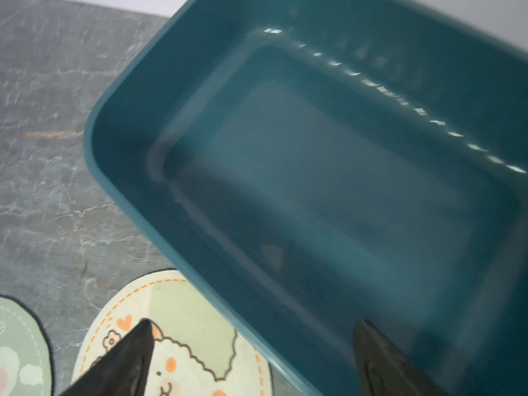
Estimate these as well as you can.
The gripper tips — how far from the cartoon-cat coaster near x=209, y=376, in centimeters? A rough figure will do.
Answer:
Something like 14 cm.
